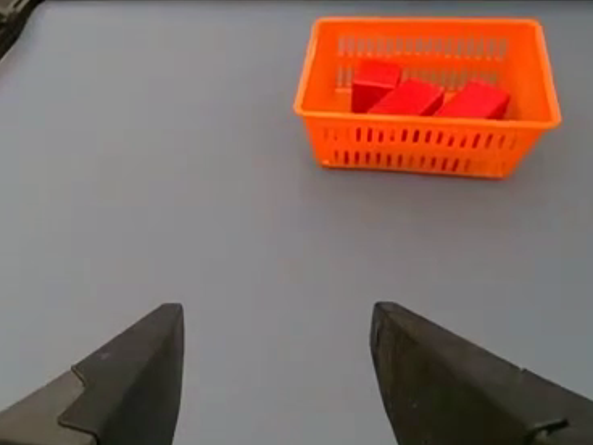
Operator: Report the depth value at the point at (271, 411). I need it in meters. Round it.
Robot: I'd say 0.27 meters.
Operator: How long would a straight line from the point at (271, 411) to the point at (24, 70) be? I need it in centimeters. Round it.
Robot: It comes to 41 centimeters.
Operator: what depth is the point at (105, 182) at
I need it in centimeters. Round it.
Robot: The point at (105, 182) sits about 38 centimeters away.
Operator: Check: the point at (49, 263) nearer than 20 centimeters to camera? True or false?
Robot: False
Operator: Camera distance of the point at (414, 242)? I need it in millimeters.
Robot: Estimated at 338 millimeters.
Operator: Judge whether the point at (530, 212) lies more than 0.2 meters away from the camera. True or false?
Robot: True
